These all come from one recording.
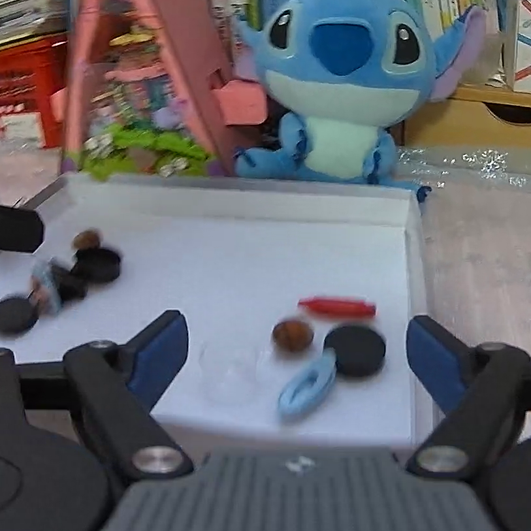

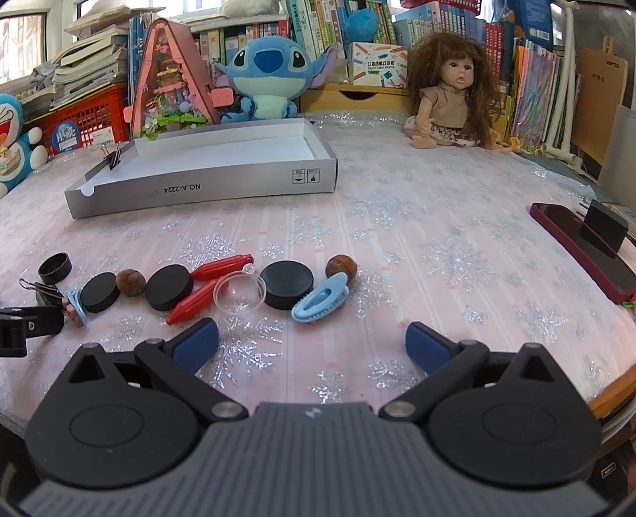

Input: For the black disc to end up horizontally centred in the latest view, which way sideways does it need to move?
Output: right
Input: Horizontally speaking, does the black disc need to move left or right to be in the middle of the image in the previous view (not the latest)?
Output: left
